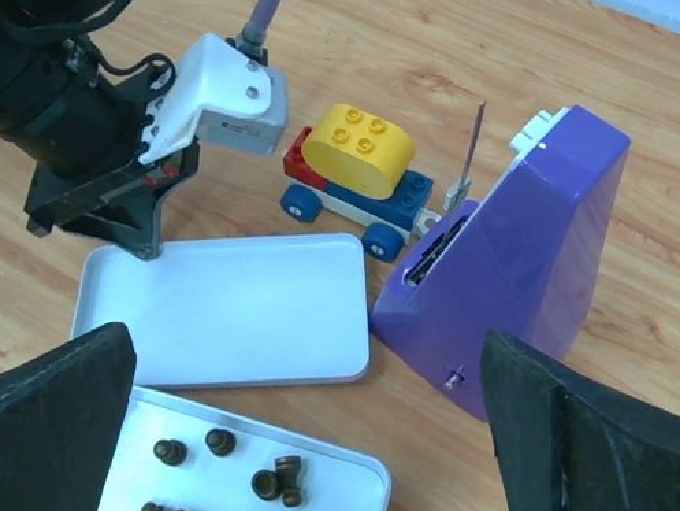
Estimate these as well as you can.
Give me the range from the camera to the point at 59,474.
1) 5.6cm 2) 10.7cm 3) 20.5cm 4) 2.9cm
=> 2) 10.7cm
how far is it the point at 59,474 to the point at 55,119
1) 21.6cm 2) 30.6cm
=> 1) 21.6cm
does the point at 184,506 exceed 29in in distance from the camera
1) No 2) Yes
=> 1) No
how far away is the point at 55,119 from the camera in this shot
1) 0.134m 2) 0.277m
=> 2) 0.277m
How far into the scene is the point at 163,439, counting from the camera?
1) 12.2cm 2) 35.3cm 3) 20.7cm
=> 2) 35.3cm
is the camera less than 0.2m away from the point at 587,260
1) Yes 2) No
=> 2) No
